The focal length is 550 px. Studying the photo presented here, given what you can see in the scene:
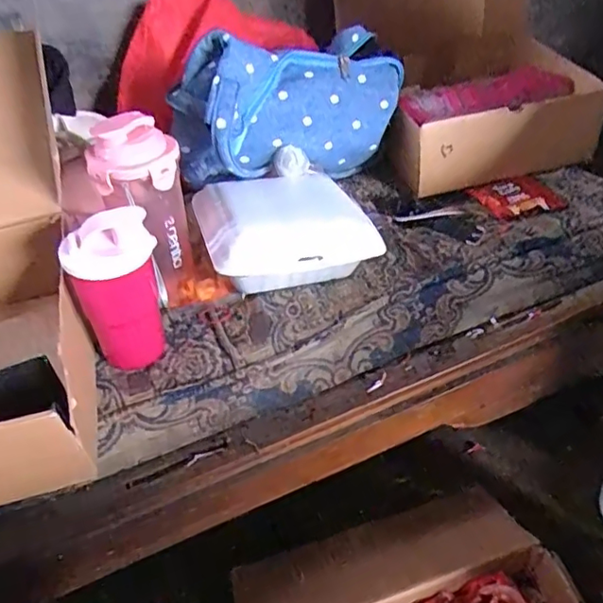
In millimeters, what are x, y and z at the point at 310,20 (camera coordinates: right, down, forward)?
(15, -473, 927)

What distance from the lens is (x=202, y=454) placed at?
0.521 meters

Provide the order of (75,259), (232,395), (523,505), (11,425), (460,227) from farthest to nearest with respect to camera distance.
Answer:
(523,505) > (460,227) > (232,395) > (75,259) > (11,425)

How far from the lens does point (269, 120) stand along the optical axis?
2.235 feet

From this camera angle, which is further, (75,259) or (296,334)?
(296,334)

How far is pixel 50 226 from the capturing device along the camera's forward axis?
1.808 feet

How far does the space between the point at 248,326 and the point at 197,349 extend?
0.189 feet

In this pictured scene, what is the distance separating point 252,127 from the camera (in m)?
0.662

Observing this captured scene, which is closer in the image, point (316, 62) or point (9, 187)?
point (316, 62)

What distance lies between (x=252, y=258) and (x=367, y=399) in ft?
0.597

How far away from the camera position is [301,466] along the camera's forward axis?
564 mm

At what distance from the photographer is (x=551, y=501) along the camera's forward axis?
2.554 ft

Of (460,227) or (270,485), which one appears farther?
(460,227)

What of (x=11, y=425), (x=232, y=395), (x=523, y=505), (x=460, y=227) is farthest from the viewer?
(x=523, y=505)

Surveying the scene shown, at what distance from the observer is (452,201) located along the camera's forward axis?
73.0 cm

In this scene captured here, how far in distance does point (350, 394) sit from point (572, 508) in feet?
1.423

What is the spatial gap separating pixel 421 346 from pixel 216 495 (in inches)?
10.19

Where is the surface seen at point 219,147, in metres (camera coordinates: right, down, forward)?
(-0.092, -0.173, 0.620)

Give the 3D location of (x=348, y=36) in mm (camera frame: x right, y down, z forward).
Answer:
(62, -353, 735)

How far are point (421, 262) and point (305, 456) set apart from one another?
25.2cm

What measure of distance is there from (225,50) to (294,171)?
15.5 centimetres

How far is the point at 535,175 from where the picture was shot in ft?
2.508

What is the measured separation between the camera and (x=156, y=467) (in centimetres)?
52.0
